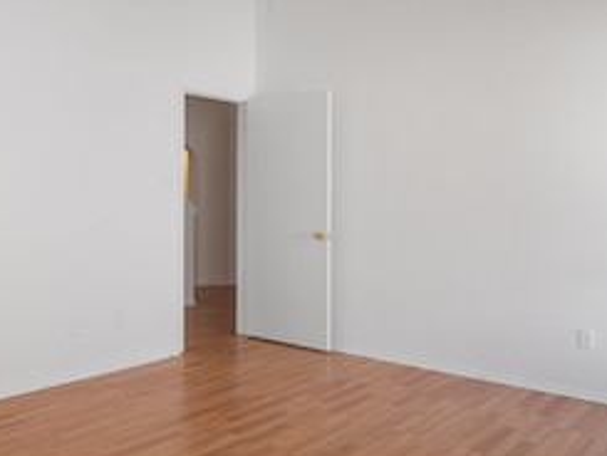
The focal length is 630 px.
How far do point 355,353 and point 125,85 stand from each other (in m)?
2.91

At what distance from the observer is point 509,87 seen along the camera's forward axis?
16.1 ft

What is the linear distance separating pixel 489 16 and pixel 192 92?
7.74ft

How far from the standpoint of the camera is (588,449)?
3802mm

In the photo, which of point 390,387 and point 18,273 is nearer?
point 18,273

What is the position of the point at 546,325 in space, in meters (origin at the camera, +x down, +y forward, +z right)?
(0.66, 4.86, 1.58)

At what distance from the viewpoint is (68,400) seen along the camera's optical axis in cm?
394

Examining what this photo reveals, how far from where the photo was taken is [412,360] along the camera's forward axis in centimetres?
534

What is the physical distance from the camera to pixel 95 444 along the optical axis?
325cm

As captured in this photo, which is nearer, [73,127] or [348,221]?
[73,127]

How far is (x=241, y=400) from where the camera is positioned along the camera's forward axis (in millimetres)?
4168

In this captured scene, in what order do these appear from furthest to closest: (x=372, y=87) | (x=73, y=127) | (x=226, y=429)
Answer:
(x=372, y=87) → (x=73, y=127) → (x=226, y=429)

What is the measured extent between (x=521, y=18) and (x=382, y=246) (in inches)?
76.5

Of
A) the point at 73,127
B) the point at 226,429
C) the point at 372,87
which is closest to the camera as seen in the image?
the point at 226,429

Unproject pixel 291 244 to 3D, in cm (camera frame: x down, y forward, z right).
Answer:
(14, 572, -17)

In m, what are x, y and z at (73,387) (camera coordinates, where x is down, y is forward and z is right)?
(1.11, 4.20, -1.62)

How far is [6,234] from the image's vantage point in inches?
152

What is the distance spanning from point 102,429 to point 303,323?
2.48m

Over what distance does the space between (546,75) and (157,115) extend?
2.80m

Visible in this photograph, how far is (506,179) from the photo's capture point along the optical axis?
496 cm

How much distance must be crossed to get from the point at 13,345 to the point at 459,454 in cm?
272

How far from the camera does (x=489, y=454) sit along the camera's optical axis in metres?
3.60

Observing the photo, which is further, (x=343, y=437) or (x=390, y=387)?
(x=390, y=387)
